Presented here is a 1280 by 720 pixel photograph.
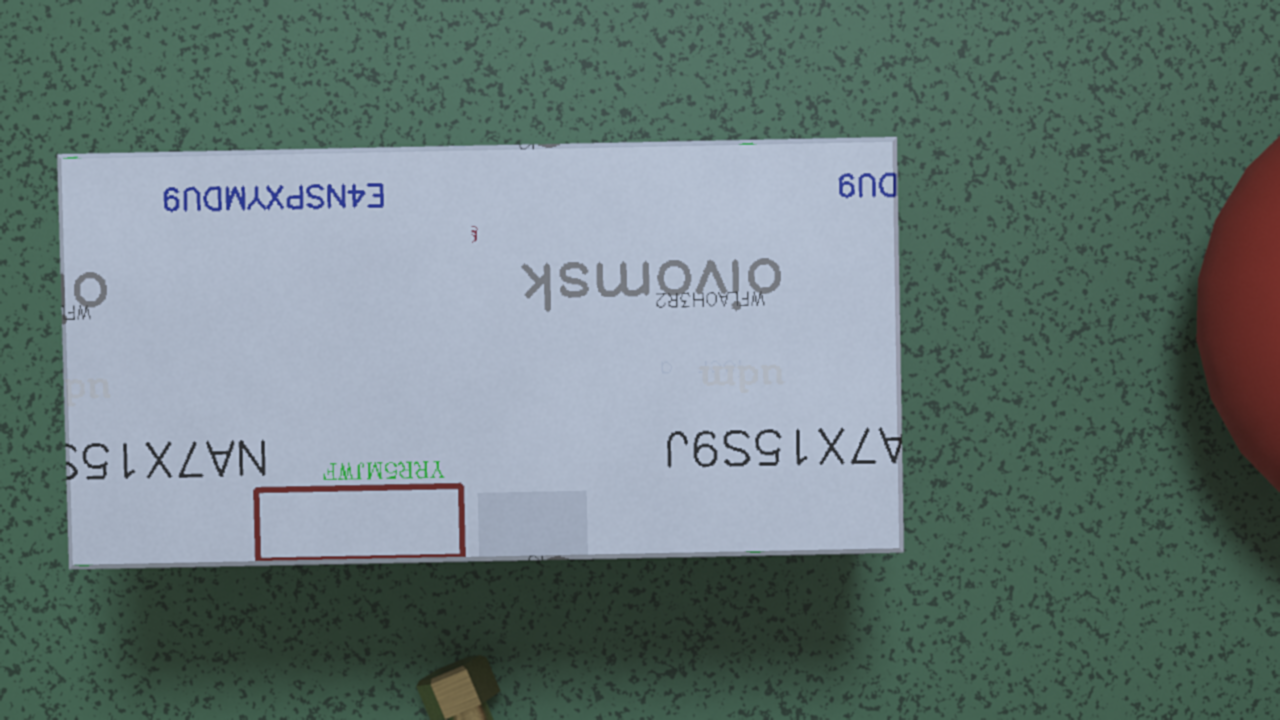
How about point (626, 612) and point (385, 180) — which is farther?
point (626, 612)

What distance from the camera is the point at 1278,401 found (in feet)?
1.343

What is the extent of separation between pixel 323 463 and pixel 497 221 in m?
0.047

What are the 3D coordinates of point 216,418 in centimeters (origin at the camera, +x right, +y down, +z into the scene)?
(-6.7, 0.9, 38.9)

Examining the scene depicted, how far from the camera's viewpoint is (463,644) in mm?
469

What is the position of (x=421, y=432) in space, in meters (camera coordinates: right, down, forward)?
(-0.035, 0.011, 0.389)

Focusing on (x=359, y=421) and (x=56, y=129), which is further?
(x=56, y=129)

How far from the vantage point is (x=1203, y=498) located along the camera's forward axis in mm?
468

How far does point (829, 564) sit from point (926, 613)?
0.021 m

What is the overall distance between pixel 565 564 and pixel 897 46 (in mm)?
117

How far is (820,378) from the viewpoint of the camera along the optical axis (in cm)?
38.9

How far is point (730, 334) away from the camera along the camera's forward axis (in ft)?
1.275

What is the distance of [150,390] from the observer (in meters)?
0.389

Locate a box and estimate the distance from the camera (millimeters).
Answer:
[481, 353], 389 millimeters

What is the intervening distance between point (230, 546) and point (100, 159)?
2.54 inches

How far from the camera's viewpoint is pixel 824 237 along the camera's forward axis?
1.273 ft

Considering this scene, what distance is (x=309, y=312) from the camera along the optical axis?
0.389 metres
